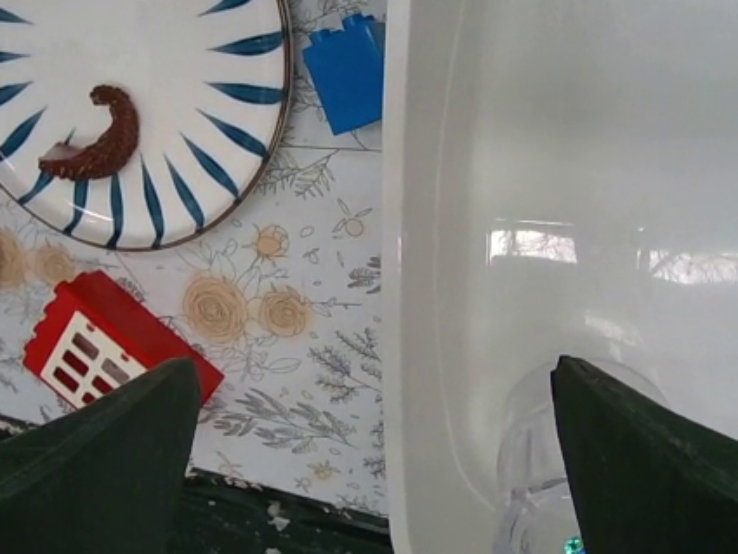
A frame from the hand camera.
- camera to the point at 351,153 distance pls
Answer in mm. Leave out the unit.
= 327
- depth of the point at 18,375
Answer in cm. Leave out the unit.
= 44.2
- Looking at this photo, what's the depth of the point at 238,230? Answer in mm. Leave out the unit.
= 359
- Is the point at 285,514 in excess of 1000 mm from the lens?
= no
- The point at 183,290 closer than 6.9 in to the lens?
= no
